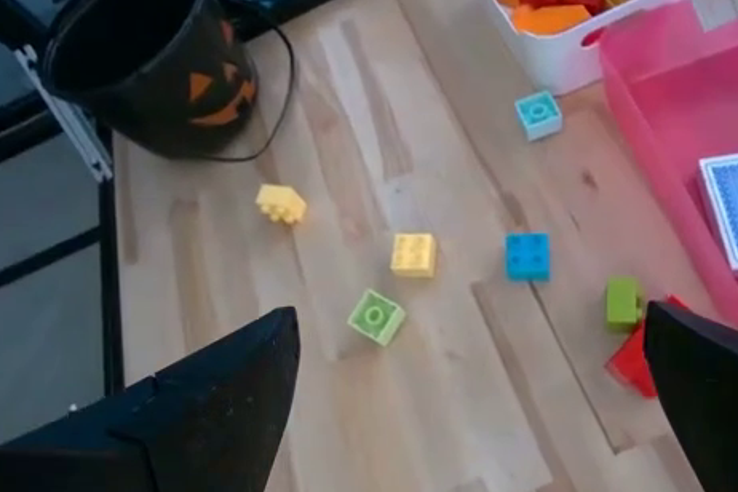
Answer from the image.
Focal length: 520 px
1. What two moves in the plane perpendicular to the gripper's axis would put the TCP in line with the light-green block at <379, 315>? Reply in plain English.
To center the light-green block at <379, 315> on the tool axis, the gripper moves 2.2 inches left and 5.6 inches down.
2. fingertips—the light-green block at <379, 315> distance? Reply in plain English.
From the fingertips, the distance to the light-green block at <379, 315> comes to 12.3 inches.
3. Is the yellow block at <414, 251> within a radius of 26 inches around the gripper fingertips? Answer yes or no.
yes
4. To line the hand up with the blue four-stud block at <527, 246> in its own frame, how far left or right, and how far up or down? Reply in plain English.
To center the blue four-stud block at <527, 246> on the tool axis, the gripper moves 2.3 inches right and 3.4 inches down.
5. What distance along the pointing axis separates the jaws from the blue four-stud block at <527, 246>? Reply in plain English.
Along where the gripper points, the separation between its tips and the blue four-stud block at <527, 246> is 11.0 inches.
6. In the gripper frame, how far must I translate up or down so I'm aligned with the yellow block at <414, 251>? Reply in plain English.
The up/down offset of the yellow block at <414, 251> from the tool axis, in the gripper's own frame, is 3.9 inches down.
